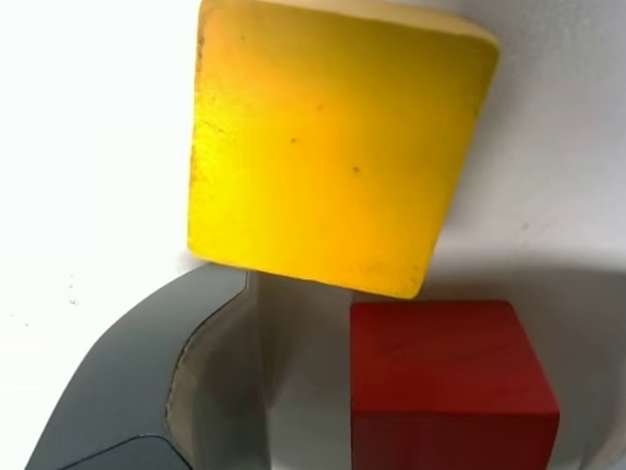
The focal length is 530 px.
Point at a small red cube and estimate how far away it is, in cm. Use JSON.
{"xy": [451, 393], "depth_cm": 10.6}
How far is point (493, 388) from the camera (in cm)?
10.6
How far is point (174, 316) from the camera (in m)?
0.099
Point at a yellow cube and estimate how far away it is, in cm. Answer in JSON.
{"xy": [329, 139], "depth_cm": 7.7}
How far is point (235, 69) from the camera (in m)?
0.073
